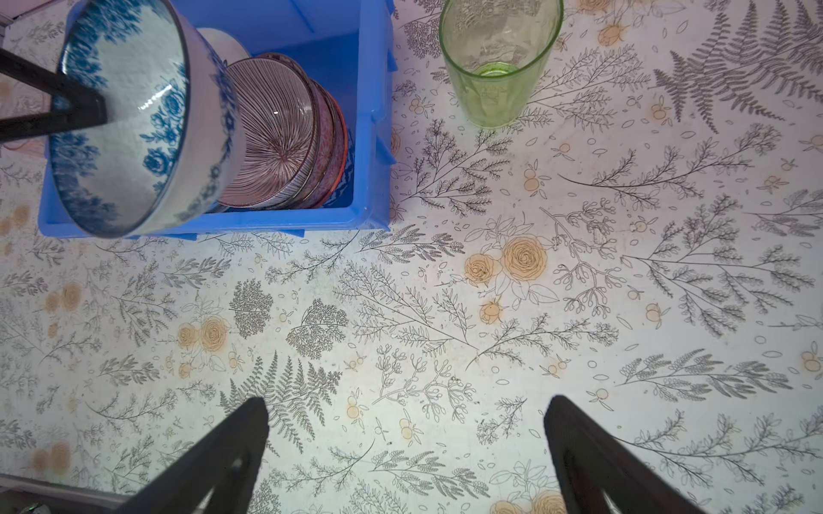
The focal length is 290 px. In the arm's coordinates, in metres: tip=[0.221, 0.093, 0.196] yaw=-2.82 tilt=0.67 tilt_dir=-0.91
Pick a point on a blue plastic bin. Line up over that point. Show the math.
Blue plastic bin: at (335, 36)
Where the gripper would land: (454, 338)
Gap right in the image ≈ -0.124 m
Gap up in the image ≈ 0.321 m
Image right, in the arm's axes = (cos(yaw), sin(yaw)) = (cos(-2.82), sin(-2.82)) = (-0.949, -0.316)
Image up, in the arm's axes = (-sin(yaw), cos(yaw)) = (0.316, -0.949)
Move = gap right × image right + gap up × image up = -0.124 × (-0.949, -0.316) + 0.321 × (0.316, -0.949) = (0.219, -0.265) m
New position = tip + move = (0.221, 0.093) + (0.219, -0.265) = (0.440, -0.172) m
Distance to move = √(0.219² + (-0.265)²) = 0.344 m
Lined up before the move (within 0.02 m)? 0.344 ≥ 0.02, so no
